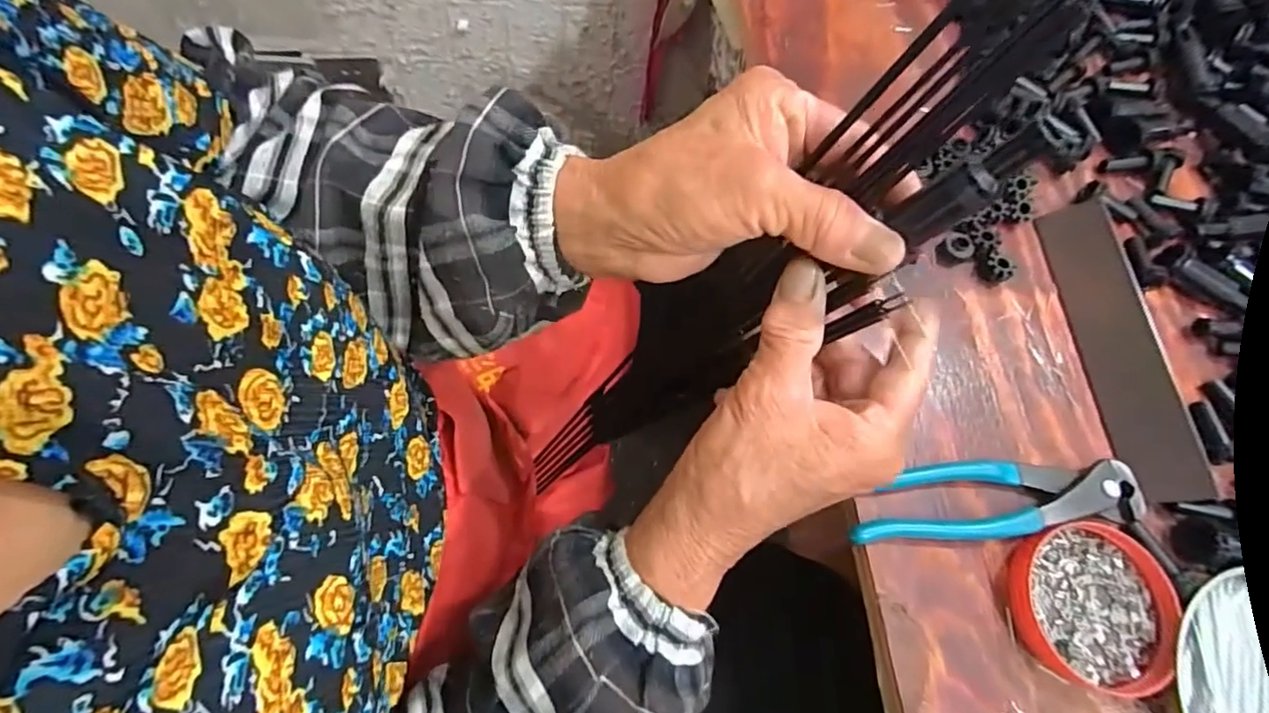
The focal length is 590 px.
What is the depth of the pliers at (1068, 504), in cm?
32.0
